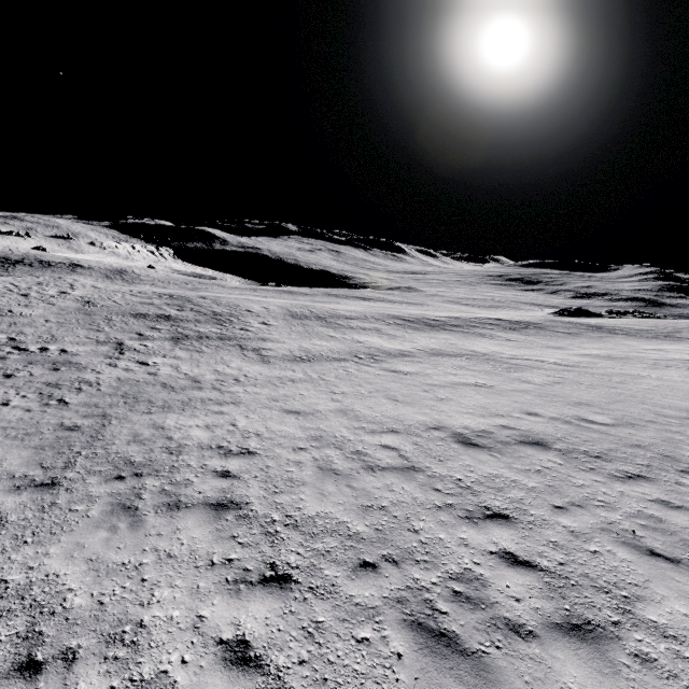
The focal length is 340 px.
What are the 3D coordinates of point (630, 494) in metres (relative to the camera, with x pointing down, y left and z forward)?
(3.14, -5.98, 7.21)

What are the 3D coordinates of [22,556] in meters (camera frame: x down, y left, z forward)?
(3.33, 5.07, 5.42)

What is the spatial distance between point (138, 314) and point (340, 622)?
97.0 feet

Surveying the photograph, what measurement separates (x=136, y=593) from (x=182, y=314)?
91.9ft

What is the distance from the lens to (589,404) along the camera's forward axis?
13133 millimetres

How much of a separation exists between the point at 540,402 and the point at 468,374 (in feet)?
16.0

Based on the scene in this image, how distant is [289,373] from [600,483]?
12676 mm

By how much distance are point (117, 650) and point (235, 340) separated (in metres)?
20.3

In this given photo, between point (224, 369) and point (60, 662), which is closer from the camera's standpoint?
point (60, 662)

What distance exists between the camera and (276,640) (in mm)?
4148

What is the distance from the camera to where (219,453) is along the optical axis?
28.8 ft

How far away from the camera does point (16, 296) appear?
1123 inches

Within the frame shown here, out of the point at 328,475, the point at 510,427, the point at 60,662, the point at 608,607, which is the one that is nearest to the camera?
the point at 60,662

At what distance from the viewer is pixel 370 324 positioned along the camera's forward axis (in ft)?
112

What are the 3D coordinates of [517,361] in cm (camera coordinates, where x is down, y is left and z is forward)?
(107, -1111, 2216)

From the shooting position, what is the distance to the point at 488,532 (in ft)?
19.8

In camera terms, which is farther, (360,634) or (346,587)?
(346,587)

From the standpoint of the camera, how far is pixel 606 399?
45.0 ft

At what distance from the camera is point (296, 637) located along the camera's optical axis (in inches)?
164

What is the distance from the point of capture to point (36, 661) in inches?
153

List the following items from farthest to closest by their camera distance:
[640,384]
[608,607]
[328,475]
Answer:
1. [640,384]
2. [328,475]
3. [608,607]

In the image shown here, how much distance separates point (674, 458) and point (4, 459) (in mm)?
16757
